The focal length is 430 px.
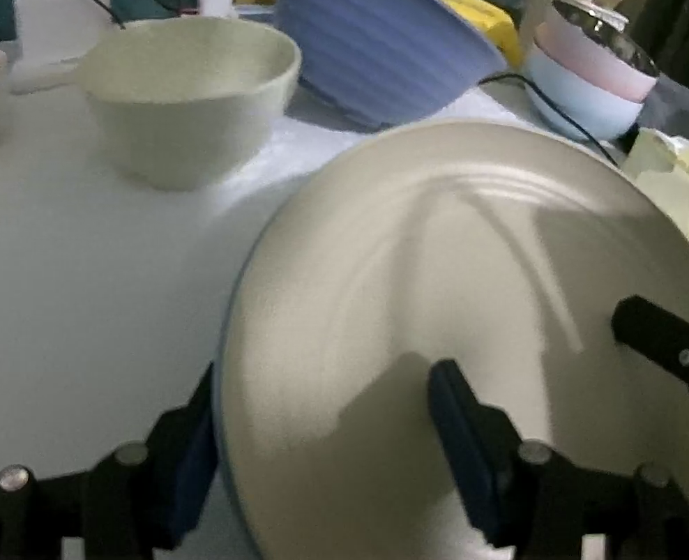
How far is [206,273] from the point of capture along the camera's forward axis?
186 mm

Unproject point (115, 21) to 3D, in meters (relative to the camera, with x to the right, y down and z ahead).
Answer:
(-0.209, -0.235, 0.298)

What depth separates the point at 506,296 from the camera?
148 mm

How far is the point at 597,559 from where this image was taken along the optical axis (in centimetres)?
10.0

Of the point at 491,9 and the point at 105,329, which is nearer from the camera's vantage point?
the point at 105,329

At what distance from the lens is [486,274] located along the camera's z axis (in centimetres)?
15.0

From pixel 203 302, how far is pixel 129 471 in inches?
4.48

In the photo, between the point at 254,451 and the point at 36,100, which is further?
the point at 36,100

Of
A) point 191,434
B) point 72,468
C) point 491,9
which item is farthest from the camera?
point 491,9

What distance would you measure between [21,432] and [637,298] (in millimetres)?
238

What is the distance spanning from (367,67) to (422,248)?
124 mm

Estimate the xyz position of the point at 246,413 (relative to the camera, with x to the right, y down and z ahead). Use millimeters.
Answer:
(-23, 31, 95)

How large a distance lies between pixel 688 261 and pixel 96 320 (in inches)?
9.99

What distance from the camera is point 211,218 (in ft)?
0.678

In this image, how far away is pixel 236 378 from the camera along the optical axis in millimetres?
97

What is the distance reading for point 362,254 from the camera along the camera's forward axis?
13.9cm

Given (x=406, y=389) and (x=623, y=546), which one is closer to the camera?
(x=623, y=546)

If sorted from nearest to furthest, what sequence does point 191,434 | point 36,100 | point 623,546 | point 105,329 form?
point 623,546 < point 191,434 < point 105,329 < point 36,100

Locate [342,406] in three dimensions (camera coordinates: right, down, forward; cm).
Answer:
(0.0, 3.5, 11.4)

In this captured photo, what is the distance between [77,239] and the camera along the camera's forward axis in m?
0.181

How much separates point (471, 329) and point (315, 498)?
3.01 inches

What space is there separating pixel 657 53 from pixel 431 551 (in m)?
1.180

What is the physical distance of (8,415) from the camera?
4.83 inches
